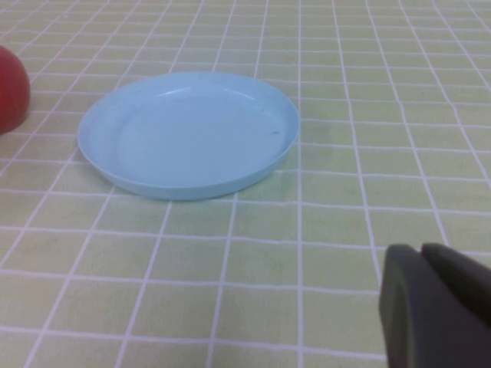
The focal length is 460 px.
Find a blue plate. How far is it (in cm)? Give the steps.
Pixel: (189, 133)
Edge pixels: (77, 141), (297, 131)
Apparent size = √((297 − 77)² + (141 − 131)²) = 220 px
Physical size ≈ 18.9 cm
Distance from the camera = focal length × physical size / apparent size = 460 × 18.9 / 220 = 39.5 cm
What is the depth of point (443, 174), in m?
0.38
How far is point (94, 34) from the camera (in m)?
0.63
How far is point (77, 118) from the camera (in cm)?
46.1
